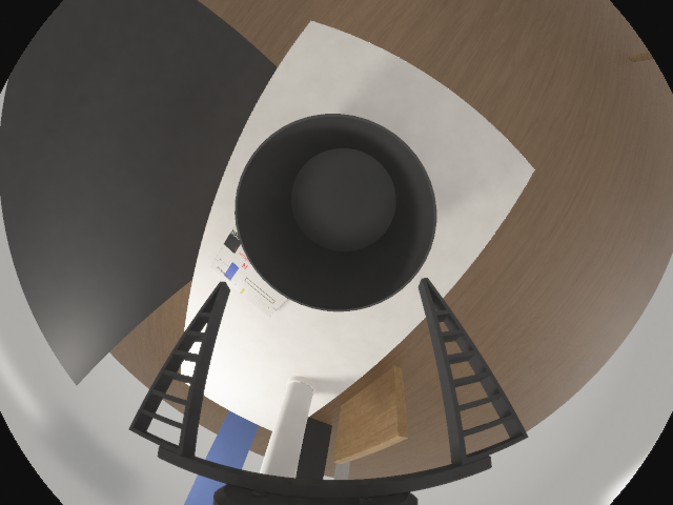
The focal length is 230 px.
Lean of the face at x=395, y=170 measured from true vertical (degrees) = 14
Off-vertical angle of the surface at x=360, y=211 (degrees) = 90
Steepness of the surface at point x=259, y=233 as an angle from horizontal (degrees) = 84
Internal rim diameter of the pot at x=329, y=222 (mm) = 241
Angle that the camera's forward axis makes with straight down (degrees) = 23
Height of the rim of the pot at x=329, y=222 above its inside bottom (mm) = 151
